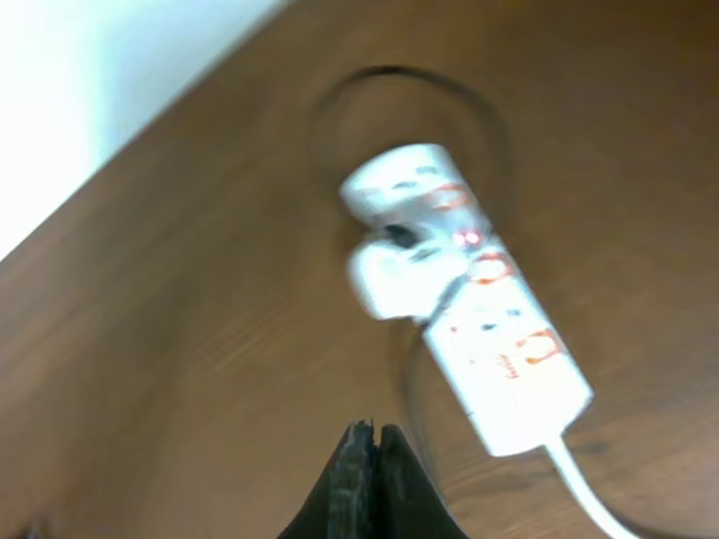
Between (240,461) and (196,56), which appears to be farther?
(196,56)

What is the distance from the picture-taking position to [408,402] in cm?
33.6

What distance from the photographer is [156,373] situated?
1.419 feet

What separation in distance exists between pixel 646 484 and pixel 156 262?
1.355ft

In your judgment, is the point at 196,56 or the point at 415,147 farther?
the point at 196,56

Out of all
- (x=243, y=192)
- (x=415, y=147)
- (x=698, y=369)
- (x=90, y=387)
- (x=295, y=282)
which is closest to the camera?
(x=698, y=369)

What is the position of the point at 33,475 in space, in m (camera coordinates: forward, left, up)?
(0.480, 0.315, -0.200)

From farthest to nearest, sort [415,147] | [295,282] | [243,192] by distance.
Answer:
[243,192] > [295,282] > [415,147]

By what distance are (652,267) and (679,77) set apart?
12.0 cm

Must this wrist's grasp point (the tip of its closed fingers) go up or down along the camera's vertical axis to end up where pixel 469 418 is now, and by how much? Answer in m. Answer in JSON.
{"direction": "down", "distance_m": 0.064}

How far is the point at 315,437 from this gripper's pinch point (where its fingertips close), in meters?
0.28

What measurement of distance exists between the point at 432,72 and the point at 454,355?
0.21 m

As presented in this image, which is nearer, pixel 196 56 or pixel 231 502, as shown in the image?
pixel 231 502

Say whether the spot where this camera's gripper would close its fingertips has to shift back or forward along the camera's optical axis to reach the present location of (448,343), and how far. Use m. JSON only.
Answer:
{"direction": "forward", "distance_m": 0.210}

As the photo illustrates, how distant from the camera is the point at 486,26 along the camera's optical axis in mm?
347

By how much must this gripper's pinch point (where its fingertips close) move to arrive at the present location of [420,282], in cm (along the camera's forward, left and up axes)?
(19.0, -3.2, 2.7)

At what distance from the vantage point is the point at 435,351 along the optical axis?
33.2cm

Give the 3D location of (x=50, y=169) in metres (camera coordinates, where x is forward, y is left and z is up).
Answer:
(0.465, 0.290, 0.094)

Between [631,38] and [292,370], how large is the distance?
0.33 meters

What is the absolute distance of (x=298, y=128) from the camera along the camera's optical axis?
403 millimetres

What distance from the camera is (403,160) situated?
13.07 inches

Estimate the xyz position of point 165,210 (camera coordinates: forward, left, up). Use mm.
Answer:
(453, 178, 54)

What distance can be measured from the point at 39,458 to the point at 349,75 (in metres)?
0.46

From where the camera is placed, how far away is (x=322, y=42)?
40.4cm

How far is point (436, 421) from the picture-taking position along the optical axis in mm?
326

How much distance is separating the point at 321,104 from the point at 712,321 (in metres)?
0.31

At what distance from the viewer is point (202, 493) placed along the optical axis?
0.40 m
